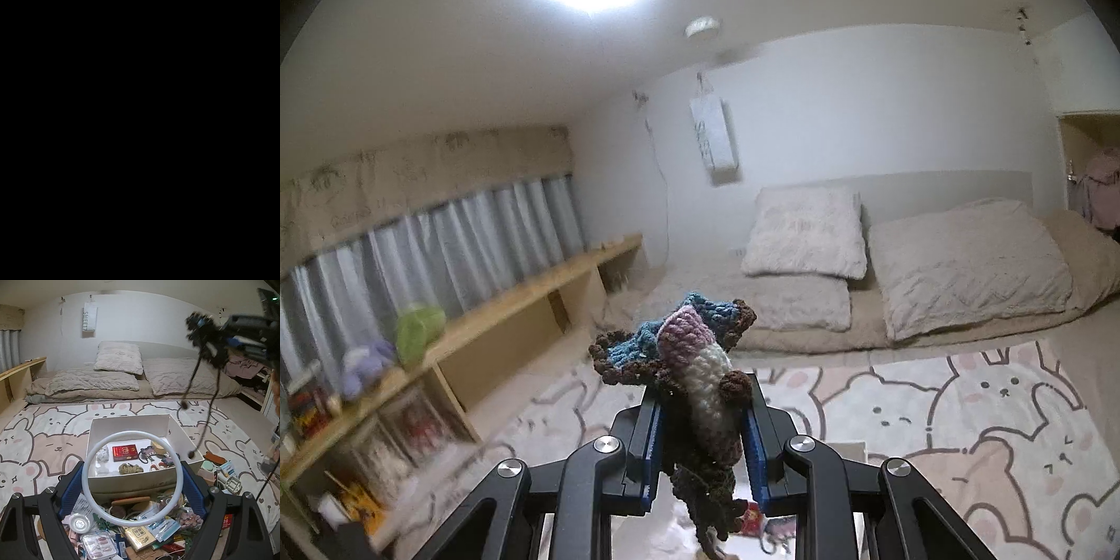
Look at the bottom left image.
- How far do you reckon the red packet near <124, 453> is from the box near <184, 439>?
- 21.1 cm.
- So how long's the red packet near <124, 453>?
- 8.8 cm.
